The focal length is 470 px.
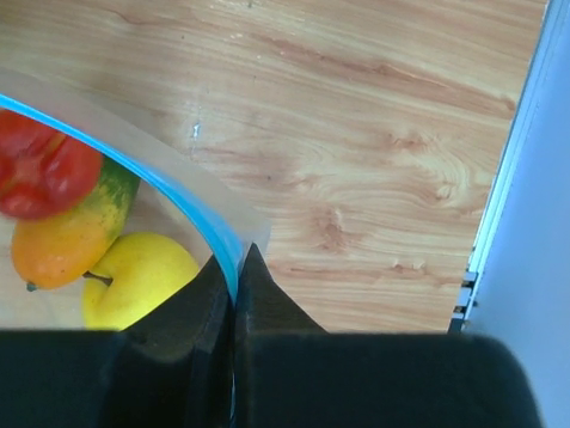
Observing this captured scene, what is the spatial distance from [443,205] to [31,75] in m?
0.368

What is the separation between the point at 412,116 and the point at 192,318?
368mm

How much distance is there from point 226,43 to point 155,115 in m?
0.077

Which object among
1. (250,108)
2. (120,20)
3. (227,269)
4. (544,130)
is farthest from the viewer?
(544,130)

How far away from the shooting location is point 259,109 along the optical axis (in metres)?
0.369

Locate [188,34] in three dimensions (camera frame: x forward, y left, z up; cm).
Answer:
(33.6, 7.2, 13.4)

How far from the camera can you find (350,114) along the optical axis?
15.54 inches

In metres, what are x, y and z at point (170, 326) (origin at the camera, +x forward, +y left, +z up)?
(0.081, 0.020, -0.020)

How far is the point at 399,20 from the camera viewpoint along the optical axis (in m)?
0.384

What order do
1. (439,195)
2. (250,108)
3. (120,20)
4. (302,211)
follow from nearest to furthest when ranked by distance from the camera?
(120,20), (250,108), (302,211), (439,195)

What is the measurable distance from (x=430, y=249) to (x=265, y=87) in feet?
0.746

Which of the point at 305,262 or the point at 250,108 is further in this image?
the point at 305,262

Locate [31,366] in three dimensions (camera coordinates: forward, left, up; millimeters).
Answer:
(31, 18, -11)

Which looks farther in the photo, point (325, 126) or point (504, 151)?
point (504, 151)

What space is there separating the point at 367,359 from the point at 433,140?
1.384ft

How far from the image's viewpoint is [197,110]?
354mm

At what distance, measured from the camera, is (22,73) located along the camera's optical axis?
30.8cm

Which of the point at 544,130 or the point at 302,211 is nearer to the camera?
the point at 302,211

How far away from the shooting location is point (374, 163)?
41.5 centimetres

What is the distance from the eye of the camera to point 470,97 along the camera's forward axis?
0.426m

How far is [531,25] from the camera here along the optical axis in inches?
16.71

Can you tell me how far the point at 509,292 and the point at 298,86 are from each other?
330 mm

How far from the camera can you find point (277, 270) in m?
0.416
